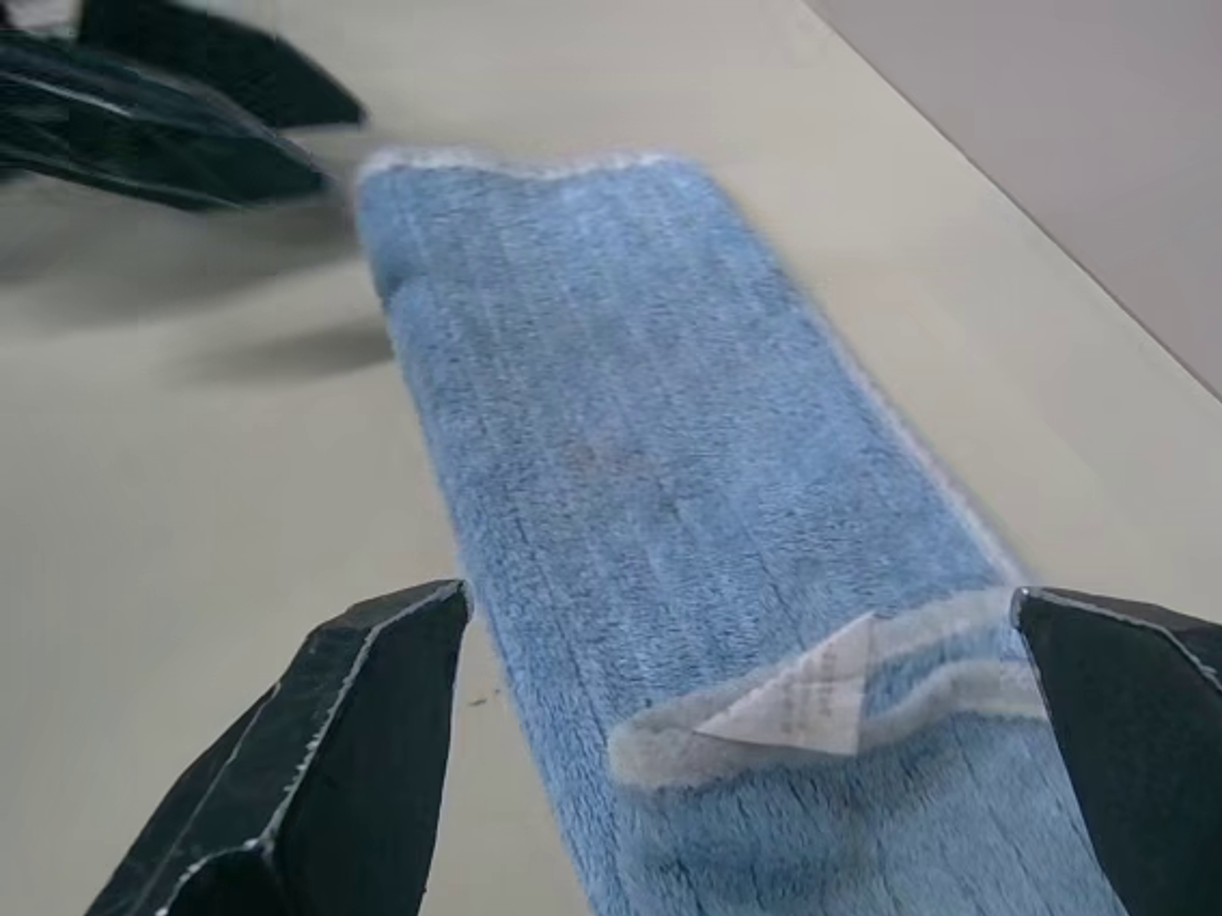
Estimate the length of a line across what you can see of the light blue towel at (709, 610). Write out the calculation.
Real span ≈ 12.2 cm
Edges: (507, 682), (979, 516)
Span in pixels = √((979 - 507)² + (682 - 516)²) = 500 px
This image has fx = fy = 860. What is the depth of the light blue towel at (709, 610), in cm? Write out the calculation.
Depth = focal length × real span / span in pixels = 860 × 12.2 / 500 = 21.0 cm
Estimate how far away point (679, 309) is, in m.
0.245
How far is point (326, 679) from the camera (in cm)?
7.0
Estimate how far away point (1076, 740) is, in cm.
9.0
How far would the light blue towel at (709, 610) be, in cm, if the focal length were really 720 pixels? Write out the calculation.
Depth = focal length × real span / span in pixels = 720 × 12.2 / 500 = 17.6 cm
